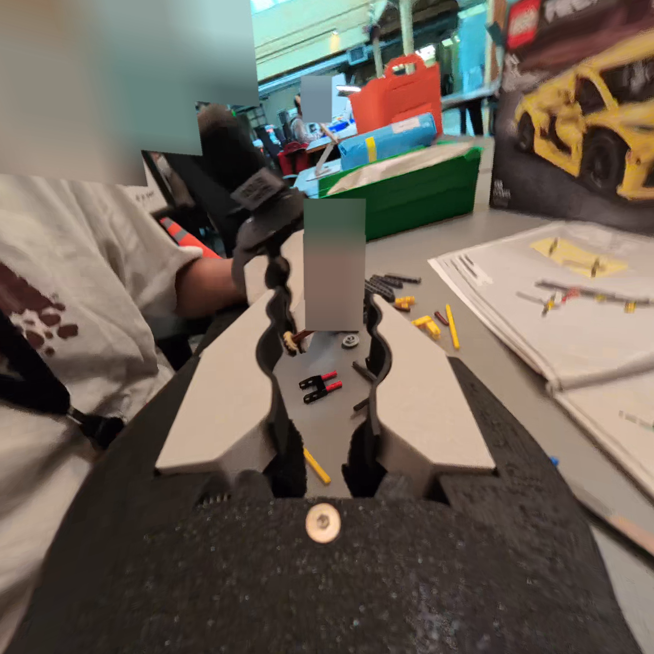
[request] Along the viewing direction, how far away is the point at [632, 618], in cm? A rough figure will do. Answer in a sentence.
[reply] The z-distance from the camera to the point at [632, 618] is 12 cm.
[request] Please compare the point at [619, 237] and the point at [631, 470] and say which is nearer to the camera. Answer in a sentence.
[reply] Comparing the point at [619, 237] and the point at [631, 470], the smaller distance from the camera belongs to the point at [631, 470].
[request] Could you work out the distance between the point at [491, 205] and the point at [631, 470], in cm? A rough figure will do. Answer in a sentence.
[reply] The 3D distance between the point at [491, 205] and the point at [631, 470] comes to 48 cm.
